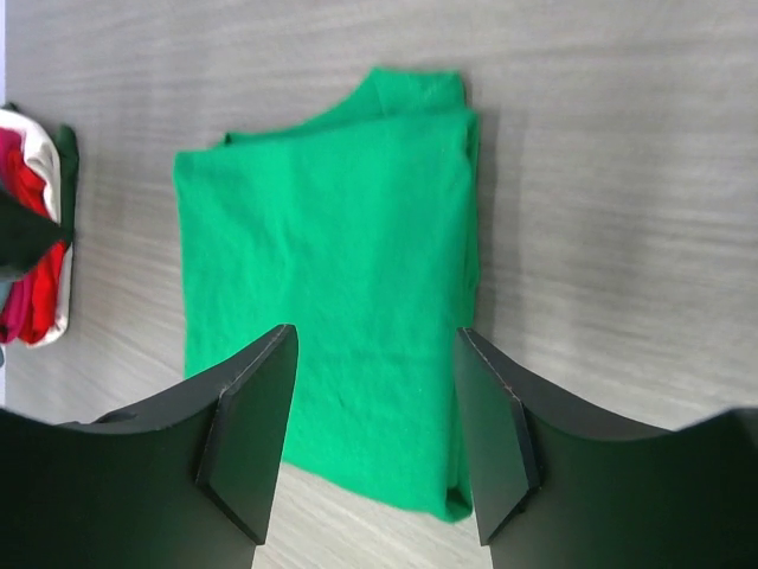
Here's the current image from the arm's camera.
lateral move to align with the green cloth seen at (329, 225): 2.5 centimetres to the left
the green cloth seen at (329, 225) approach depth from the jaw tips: 10.2 centimetres
